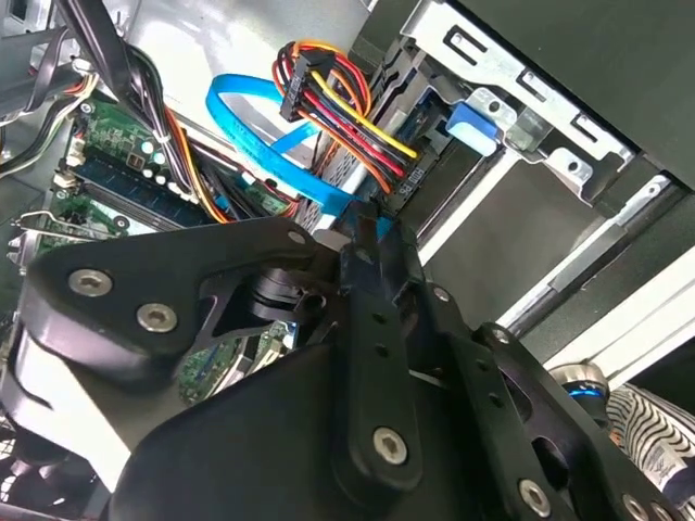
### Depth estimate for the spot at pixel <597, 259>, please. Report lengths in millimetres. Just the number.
151

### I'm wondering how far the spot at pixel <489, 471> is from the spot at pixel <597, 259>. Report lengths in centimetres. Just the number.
11.1

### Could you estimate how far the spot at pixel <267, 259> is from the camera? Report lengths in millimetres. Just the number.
99

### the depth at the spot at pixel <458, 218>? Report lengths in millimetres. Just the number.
160

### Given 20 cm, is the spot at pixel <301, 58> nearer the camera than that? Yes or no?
yes

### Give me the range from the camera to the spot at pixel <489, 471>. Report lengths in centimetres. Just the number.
6.8

